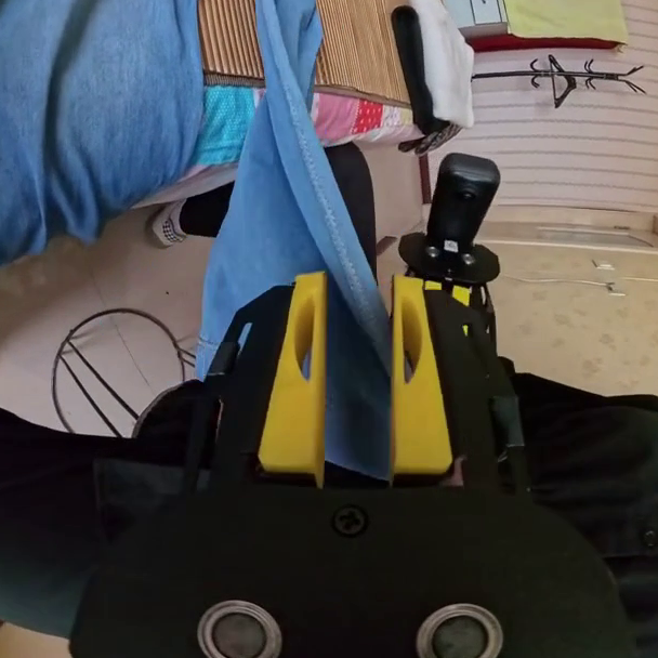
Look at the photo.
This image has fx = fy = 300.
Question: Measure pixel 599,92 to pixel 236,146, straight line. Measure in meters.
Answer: 3.217 m

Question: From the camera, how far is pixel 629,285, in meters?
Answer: 1.155 m

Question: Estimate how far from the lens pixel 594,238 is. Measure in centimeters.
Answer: 182.1 cm

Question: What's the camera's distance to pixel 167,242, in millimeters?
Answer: 903 mm

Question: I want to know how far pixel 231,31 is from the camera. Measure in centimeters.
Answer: 21.9 cm

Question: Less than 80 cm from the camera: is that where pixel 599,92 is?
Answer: no

